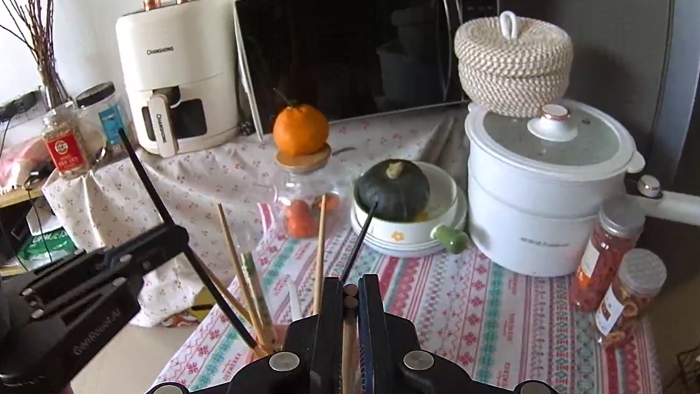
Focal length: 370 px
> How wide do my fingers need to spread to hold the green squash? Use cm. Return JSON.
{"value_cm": 10.7}
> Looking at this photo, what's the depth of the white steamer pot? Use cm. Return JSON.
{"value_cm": 36.7}
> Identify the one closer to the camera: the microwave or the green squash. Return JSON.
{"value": "green squash"}
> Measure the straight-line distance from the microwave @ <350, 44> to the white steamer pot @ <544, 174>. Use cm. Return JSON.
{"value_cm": 38.5}
